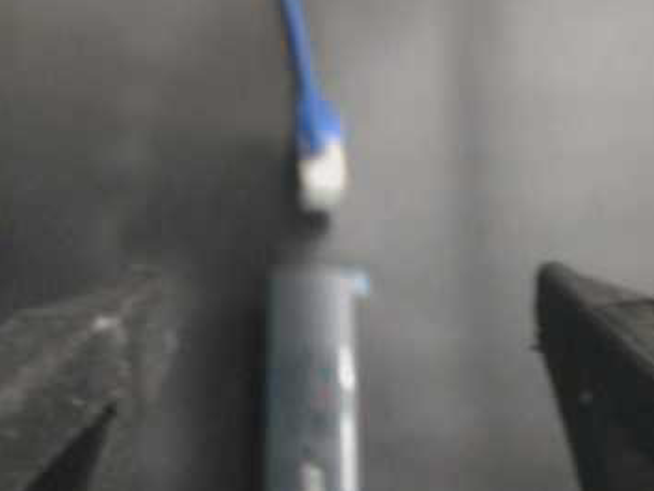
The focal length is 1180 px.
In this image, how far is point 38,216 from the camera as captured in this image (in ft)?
0.982

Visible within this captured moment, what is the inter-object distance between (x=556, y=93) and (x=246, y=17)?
0.284 feet

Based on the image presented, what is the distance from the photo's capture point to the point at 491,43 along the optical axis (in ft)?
1.056

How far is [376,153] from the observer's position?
31.1 centimetres

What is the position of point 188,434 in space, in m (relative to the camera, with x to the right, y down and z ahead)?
(-0.033, 0.045, 0.283)

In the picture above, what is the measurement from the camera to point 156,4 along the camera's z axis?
0.317 m

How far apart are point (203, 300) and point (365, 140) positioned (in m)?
0.060

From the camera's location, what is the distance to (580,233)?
310mm

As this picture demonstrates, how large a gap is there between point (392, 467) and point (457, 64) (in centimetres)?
11.1

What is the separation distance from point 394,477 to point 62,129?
0.400 ft

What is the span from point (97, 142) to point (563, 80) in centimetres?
12.6

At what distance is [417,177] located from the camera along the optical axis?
311mm

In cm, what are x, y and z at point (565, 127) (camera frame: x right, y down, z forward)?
(6.5, -3.2, 31.8)

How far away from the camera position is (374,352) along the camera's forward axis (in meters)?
0.292

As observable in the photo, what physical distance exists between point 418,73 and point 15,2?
0.353 feet

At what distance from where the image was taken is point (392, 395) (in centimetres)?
28.8

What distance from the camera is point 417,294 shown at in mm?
300

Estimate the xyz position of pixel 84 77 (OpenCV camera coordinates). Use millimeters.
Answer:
(-63, -44, 310)
